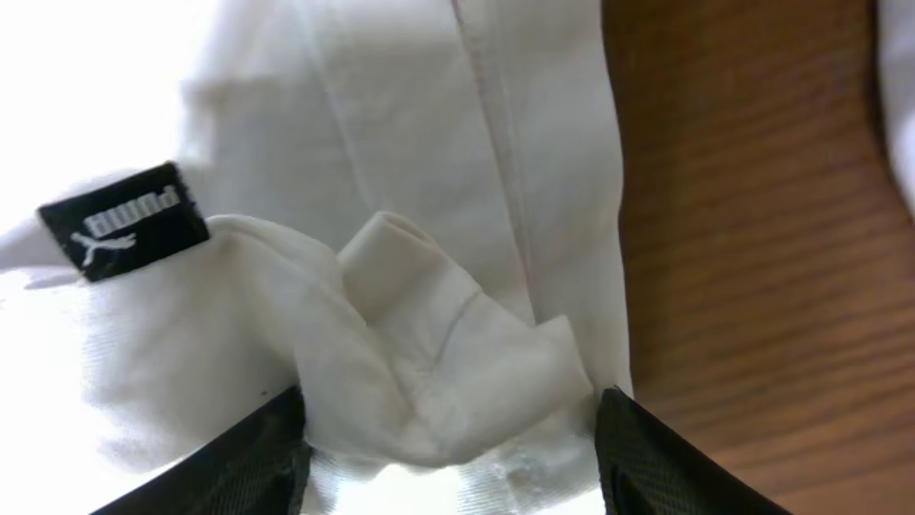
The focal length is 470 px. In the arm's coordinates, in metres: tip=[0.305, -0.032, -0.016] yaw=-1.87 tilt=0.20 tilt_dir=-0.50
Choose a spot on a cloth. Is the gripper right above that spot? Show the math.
Cloth: pixel (186, 336)
Going straight down, the gripper lands at: (452, 425)
Error right in the picture ≈ -0.050 m
Error up in the picture ≈ 0.021 m
Picture right, in the arm's axes = (cos(yaw), sin(yaw)) = (cos(-1.87), sin(-1.87)) = (-0.295, -0.956)
Picture up, in the arm's axes = (-sin(yaw), cos(yaw)) = (0.956, -0.295)
Move = error right × picture right + error up × picture up = -0.050 × (-0.295, -0.956) + 0.021 × (0.956, -0.295) = (0.035, 0.042) m
New position = tip + move = (0.305, -0.032) + (0.035, 0.042) = (0.340, 0.010) m
Length of the move = √(0.035² + 0.042²) = 0.055 m
Lined up (within 0.02 m)? 0.055 ≥ 0.02, so no
